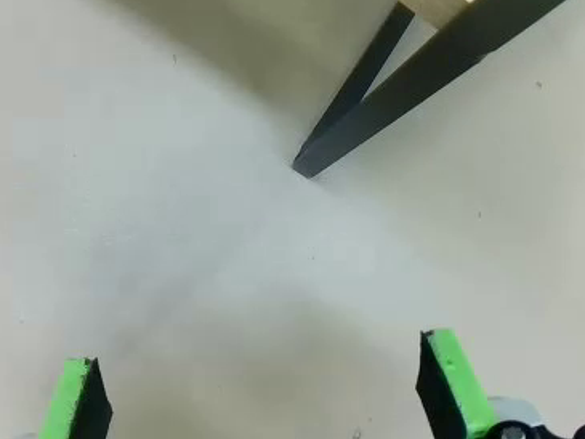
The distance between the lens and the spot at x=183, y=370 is 0.246 m.
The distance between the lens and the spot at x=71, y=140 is 0.251 m.
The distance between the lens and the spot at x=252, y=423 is 0.247 m.
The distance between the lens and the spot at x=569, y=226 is 0.269 m.
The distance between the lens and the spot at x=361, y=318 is 0.255 m.
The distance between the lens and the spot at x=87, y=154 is 0.251 m.
